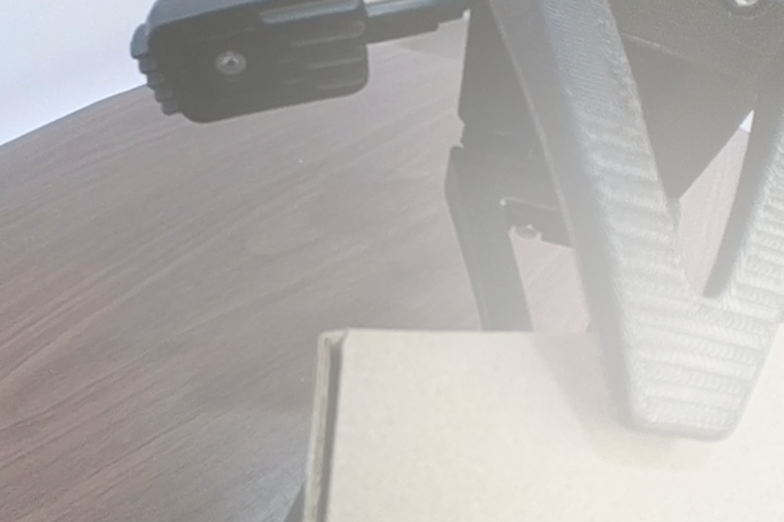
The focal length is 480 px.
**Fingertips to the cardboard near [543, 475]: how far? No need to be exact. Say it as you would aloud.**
five centimetres

